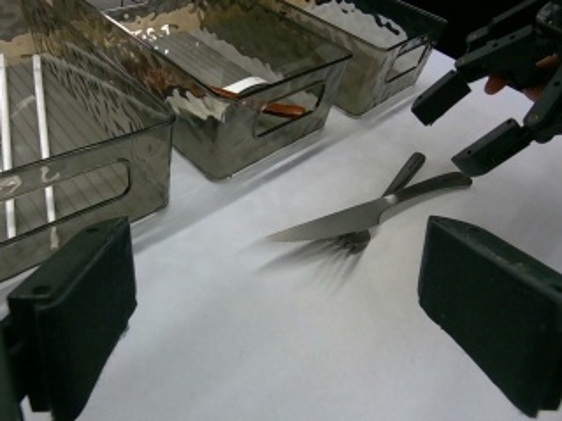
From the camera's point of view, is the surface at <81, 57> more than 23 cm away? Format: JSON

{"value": true}

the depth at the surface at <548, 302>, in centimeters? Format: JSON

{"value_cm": 6.6}

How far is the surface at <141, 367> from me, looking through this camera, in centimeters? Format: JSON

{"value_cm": 19.7}

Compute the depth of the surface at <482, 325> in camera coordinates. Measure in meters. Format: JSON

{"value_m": 0.081}

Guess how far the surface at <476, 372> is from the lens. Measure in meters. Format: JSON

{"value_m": 0.243}

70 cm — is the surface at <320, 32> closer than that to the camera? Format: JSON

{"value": true}

